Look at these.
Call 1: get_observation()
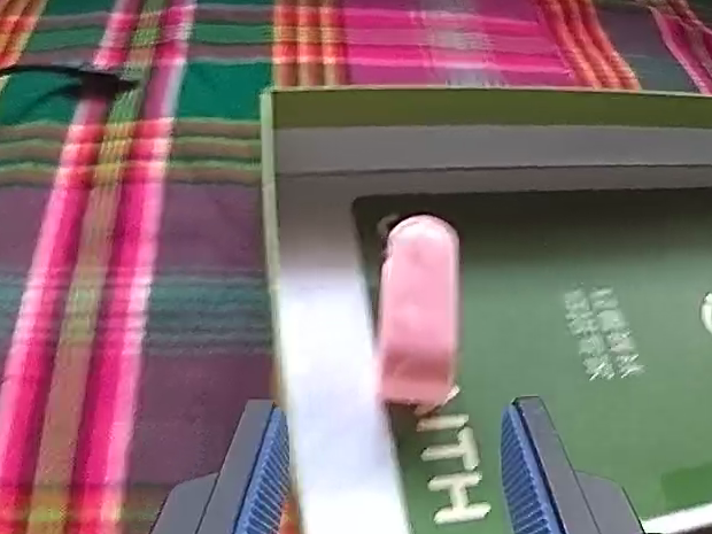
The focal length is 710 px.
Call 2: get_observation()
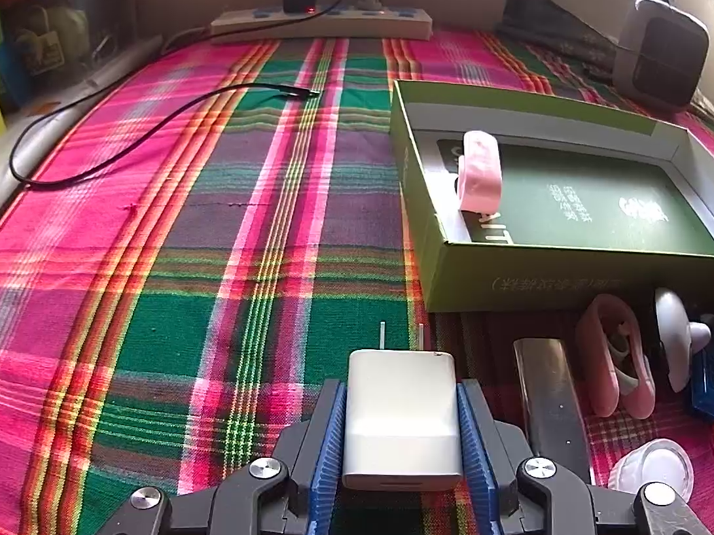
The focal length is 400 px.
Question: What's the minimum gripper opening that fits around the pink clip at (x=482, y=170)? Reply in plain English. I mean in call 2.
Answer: 0.8 inches wide.

